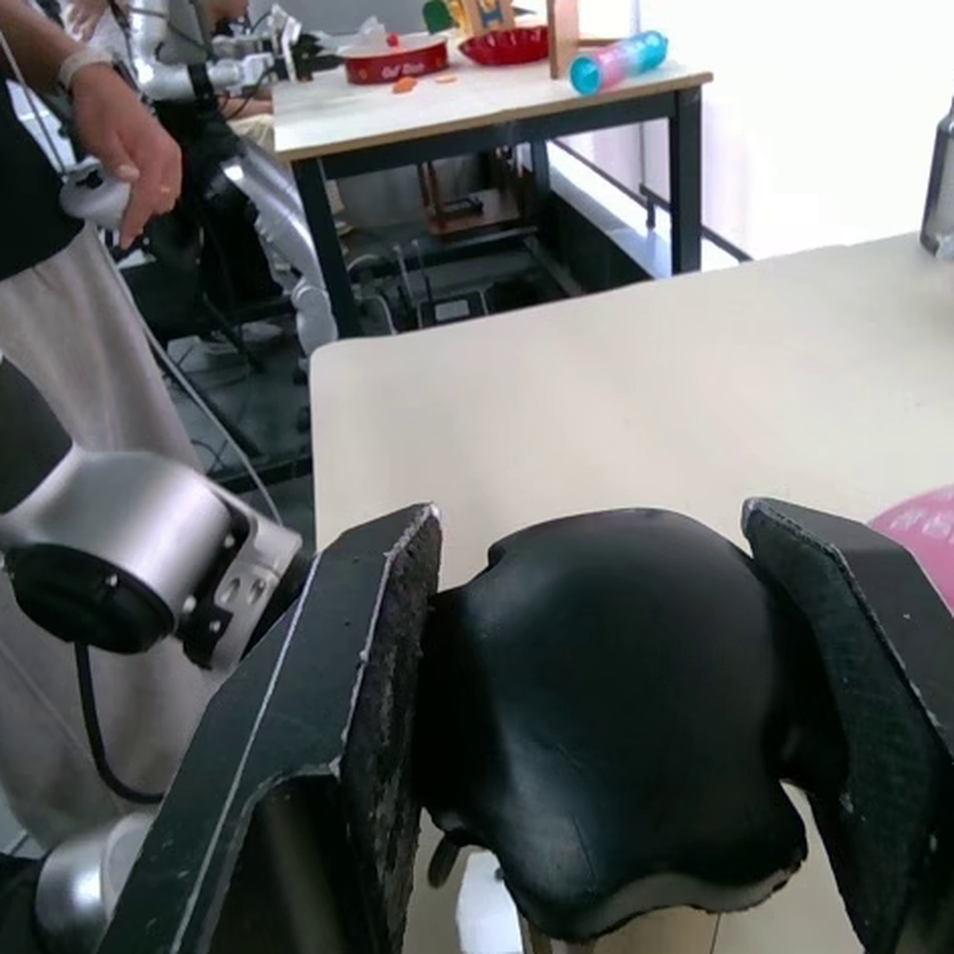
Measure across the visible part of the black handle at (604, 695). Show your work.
True span ≈ 4.1 cm
Edge pixels: (582, 514), (633, 919)
Span in pixels = √((633 − 582)² + (919 − 514)²) = 408 px
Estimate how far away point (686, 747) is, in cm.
6.8
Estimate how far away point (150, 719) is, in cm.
87.1
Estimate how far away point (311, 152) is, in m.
1.466
